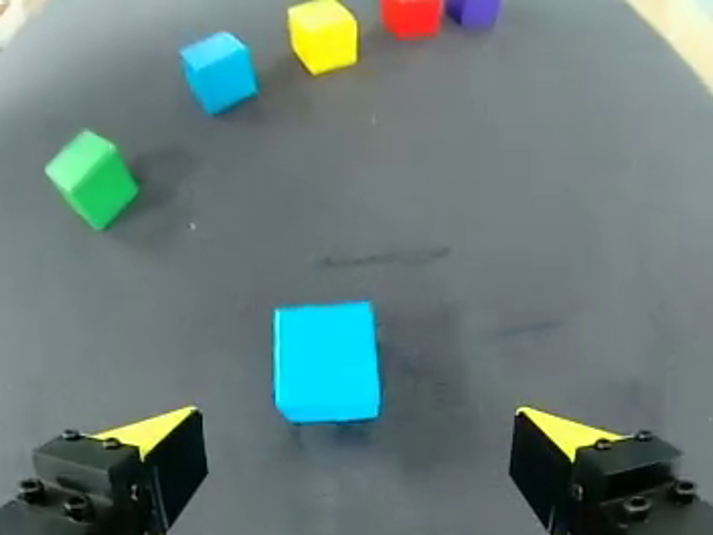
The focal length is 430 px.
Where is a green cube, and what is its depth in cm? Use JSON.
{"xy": [88, 173], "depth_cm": 15.3}
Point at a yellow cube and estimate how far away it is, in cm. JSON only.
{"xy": [323, 27], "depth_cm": 21.1}
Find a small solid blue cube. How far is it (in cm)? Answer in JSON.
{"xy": [327, 349], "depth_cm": 12.1}
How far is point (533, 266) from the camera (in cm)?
17.1
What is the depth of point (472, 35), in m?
0.261
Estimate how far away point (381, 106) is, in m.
0.217
